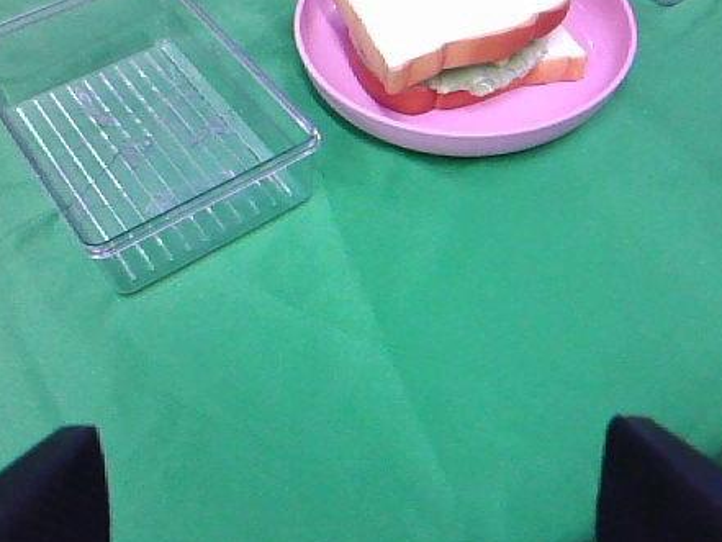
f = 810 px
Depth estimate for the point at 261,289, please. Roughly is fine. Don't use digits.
forty-three centimetres
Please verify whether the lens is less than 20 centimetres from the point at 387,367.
no
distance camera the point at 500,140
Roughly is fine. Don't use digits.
forty-five centimetres
